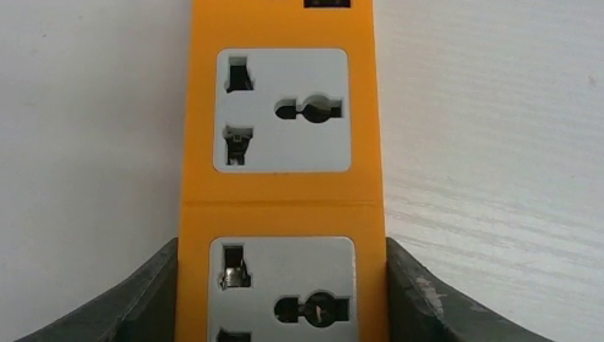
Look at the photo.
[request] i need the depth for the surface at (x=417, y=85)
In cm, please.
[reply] 16.9 cm from the camera.
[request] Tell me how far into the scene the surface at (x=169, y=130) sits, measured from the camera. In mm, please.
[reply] 163 mm or so.
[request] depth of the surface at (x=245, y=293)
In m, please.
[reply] It's about 0.117 m away.
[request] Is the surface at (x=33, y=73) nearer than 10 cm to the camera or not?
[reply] No
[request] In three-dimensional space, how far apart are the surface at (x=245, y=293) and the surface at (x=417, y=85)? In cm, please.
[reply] It's about 9.0 cm.
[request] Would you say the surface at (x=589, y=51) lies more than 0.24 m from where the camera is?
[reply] No
